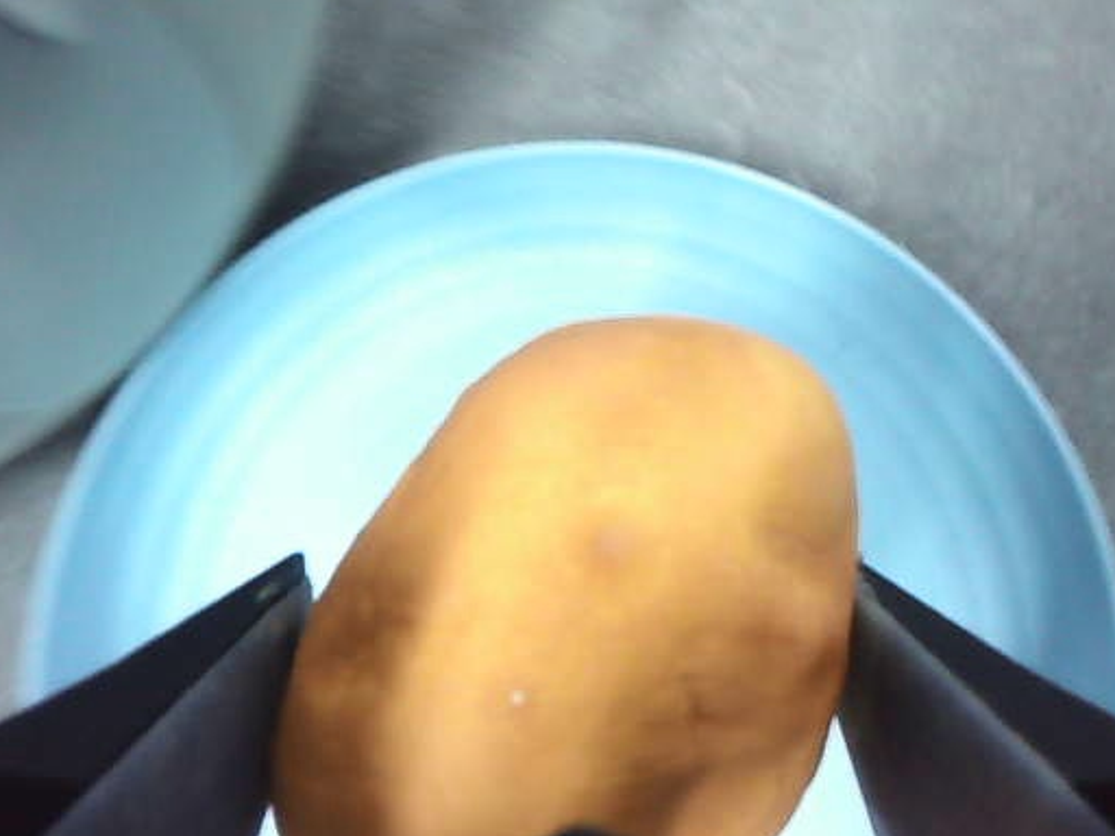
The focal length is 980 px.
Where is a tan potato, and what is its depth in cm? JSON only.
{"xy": [580, 623], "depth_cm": 8.9}
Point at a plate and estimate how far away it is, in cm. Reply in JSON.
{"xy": [271, 421], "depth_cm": 20.9}
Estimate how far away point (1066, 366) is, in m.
0.210
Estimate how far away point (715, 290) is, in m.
0.210
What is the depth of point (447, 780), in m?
0.084
